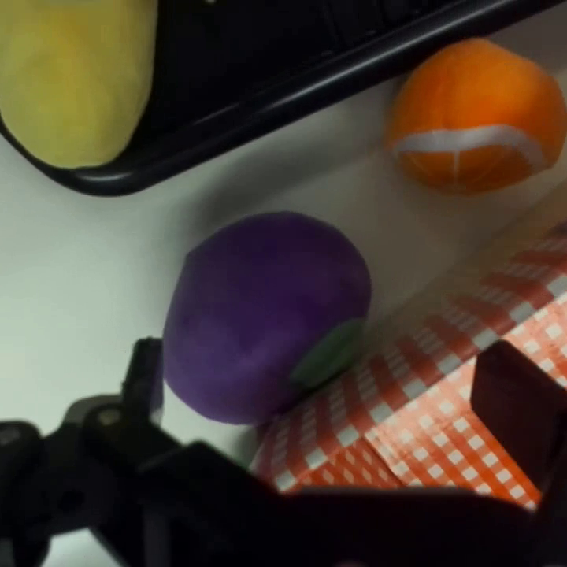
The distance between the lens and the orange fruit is 175 mm.
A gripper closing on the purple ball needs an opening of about 65 mm.
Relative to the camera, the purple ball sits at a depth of 185 mm.
